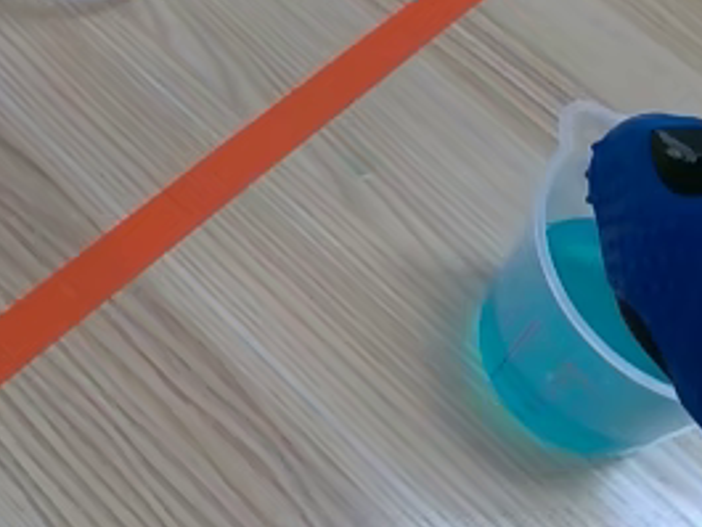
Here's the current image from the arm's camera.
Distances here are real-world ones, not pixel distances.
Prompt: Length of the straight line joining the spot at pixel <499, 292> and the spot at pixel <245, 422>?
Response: 94 millimetres

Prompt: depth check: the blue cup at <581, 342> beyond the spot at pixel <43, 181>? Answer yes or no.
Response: No

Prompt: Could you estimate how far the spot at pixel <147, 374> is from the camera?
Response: 352 millimetres

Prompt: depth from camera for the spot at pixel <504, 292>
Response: 341 millimetres

